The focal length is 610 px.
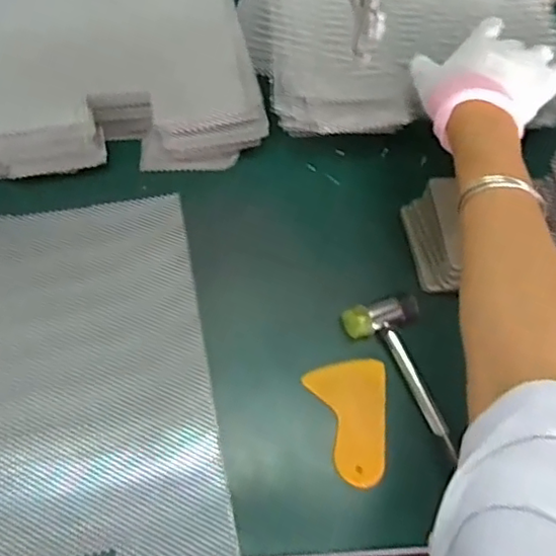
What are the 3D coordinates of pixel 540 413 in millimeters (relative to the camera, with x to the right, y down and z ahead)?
(130, 66, 341)

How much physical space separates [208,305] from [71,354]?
123 mm

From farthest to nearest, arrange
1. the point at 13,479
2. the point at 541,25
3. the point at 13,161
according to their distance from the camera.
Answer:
the point at 541,25
the point at 13,161
the point at 13,479

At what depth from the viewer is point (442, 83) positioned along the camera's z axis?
0.487m

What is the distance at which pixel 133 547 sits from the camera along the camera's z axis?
46.3cm

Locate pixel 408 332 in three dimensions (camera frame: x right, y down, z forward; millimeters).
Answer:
(109, 44, 552)

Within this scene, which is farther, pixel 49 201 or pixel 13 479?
pixel 49 201

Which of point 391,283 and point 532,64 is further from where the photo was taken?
point 391,283

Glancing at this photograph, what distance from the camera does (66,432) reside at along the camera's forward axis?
492mm

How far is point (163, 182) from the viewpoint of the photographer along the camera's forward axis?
58.8cm

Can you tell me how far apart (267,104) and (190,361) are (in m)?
0.256

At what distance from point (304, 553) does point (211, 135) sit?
14.01 inches

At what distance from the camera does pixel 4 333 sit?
513mm

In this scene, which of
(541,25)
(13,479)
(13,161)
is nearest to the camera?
(13,479)

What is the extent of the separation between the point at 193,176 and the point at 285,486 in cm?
28.5

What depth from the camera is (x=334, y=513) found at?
0.489 metres

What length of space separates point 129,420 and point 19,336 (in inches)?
4.72

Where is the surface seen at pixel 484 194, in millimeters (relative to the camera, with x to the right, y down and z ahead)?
(136, -57, 424)

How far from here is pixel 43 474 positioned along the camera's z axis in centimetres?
47.7

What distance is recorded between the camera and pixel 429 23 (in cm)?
59.0

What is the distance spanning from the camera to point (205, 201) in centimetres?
57.9

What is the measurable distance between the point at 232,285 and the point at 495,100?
0.259 metres

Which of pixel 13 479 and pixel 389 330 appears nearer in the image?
pixel 13 479
